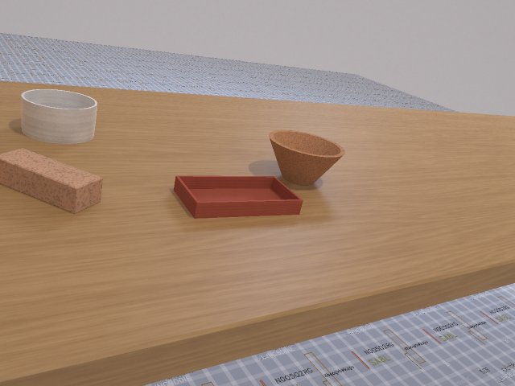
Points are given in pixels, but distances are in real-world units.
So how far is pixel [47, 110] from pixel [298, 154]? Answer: Around 24 centimeters
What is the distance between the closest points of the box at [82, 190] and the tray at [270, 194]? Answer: Around 7 centimeters
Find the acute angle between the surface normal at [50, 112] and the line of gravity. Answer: Around 90 degrees
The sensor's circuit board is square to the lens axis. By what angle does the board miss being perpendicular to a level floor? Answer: Around 22 degrees
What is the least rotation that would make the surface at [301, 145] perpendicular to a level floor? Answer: Around 30 degrees
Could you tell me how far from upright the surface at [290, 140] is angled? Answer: Around 30 degrees
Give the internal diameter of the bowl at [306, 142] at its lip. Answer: Around 7 centimeters
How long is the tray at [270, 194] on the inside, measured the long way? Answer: Around 10 centimeters
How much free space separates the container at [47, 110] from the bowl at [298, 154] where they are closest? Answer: Around 18 centimeters
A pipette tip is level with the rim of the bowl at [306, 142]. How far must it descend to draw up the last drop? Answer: Around 4 centimeters
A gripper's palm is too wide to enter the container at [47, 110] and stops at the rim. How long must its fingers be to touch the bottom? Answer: Around 3 centimeters
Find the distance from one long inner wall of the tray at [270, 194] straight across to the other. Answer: Around 5 centimeters
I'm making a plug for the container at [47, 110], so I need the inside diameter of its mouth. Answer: Around 7 centimeters
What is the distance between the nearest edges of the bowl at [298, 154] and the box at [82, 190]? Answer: Around 18 centimeters
